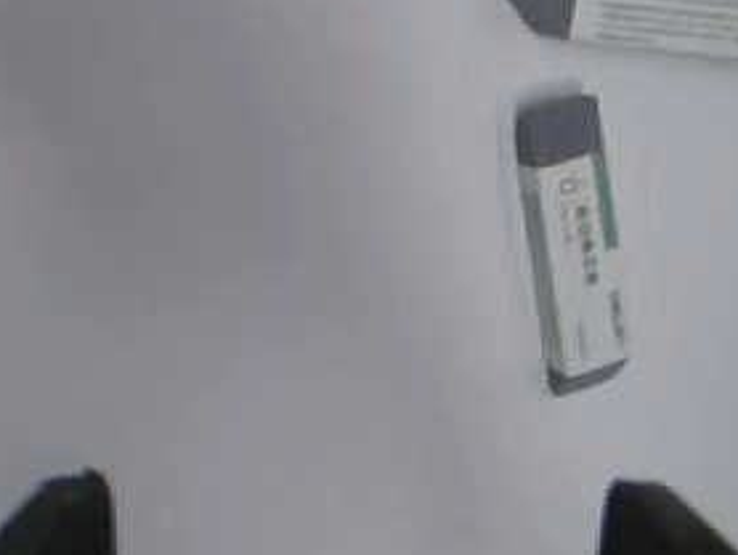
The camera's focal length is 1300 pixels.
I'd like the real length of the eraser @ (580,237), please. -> 6.2 centimeters
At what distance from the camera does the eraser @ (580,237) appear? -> 26.2 centimeters
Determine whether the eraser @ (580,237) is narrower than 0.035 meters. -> yes
